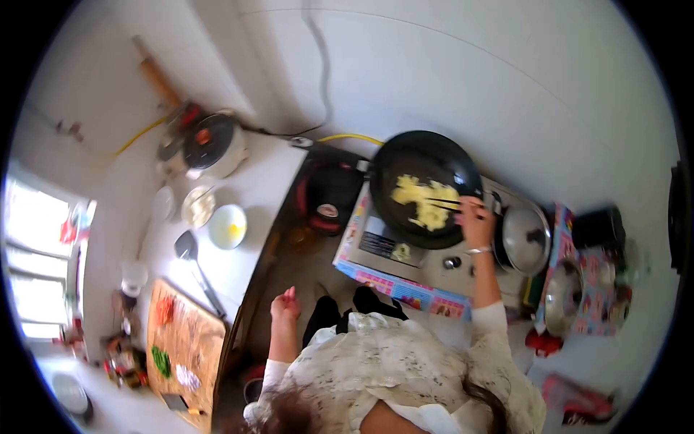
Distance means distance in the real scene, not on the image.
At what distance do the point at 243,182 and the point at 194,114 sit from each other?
0.341 metres

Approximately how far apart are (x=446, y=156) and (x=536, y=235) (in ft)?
1.418

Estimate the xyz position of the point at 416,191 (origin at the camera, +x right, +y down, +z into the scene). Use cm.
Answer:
(19.9, -7.2, 60.3)

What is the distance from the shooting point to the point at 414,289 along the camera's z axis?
0.725 m

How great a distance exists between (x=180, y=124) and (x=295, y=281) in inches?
38.98

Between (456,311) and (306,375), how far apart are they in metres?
0.692

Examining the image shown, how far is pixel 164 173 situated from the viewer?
0.644 m

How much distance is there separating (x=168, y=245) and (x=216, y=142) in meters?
0.439

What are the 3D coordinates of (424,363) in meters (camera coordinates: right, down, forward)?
(0.094, 0.175, 0.213)

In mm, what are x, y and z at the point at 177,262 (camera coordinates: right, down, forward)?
(-638, 171, 656)

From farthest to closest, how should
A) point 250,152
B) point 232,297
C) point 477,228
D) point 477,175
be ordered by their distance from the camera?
point 250,152, point 232,297, point 477,175, point 477,228

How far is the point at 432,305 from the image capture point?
0.709 meters

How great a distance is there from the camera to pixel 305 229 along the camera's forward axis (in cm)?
115.3

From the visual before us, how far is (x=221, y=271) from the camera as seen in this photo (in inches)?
25.28

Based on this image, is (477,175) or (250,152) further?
(250,152)

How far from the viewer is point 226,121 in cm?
63.8

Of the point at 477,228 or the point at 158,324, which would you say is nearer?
the point at 477,228

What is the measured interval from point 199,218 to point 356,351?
2.125ft

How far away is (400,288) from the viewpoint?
0.733 meters

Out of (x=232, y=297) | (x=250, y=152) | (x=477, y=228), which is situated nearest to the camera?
(x=477, y=228)

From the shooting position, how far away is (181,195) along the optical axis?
2.326ft

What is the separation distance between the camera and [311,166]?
1150mm
